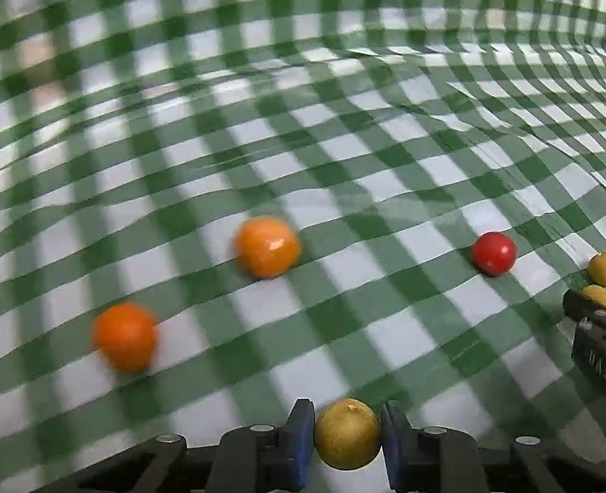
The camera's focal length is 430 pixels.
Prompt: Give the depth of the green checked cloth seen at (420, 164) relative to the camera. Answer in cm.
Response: 33.9cm

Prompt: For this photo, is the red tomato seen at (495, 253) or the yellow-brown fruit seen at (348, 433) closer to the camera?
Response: The yellow-brown fruit

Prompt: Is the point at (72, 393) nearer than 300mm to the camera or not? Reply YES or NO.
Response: YES

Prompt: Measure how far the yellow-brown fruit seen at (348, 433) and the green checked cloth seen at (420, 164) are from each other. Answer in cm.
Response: 26.6cm

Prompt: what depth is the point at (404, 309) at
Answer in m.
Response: 0.250m

